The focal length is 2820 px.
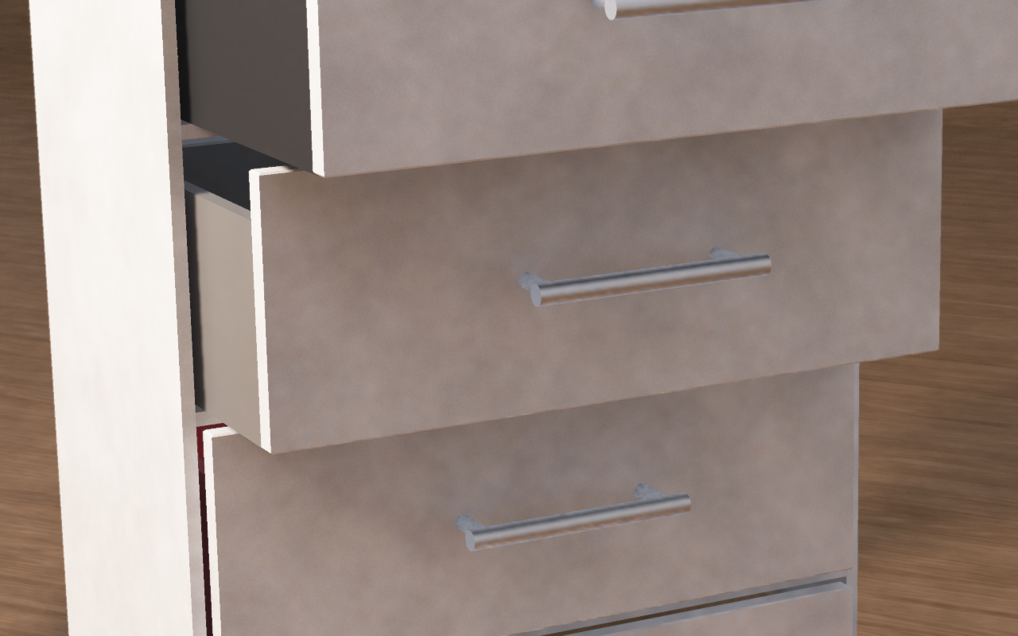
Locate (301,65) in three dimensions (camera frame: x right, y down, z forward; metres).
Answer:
(-0.089, -0.108, 1.212)

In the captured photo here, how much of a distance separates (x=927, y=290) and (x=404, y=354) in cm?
29.5

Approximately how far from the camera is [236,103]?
1.289 meters

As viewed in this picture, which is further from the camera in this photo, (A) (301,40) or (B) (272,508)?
(B) (272,508)

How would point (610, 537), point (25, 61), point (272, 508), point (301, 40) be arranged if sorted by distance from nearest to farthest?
point (301, 40) → point (272, 508) → point (610, 537) → point (25, 61)

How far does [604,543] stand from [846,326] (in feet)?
0.576

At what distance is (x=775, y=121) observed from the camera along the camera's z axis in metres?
1.296

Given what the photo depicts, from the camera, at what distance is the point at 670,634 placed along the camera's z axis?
151.7 cm

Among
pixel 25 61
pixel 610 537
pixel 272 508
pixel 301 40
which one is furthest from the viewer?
pixel 25 61

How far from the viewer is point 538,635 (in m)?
1.493

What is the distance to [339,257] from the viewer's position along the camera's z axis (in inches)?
51.02

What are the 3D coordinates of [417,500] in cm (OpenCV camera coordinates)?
(-4.6, 9.2, 143.0)

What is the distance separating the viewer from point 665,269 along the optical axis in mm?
1337

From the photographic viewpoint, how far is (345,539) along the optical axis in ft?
4.647

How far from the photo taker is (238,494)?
4.543 feet

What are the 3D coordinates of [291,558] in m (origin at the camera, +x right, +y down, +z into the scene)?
(-0.108, 0.120, 1.405)

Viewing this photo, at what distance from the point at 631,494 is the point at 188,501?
9.58 inches

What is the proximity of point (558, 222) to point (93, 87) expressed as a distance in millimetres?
262

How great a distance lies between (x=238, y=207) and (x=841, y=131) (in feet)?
1.005

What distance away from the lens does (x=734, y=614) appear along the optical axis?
1533 mm

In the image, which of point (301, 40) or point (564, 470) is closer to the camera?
point (301, 40)

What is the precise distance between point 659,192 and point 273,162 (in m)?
0.243

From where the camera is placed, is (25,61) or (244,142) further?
(25,61)
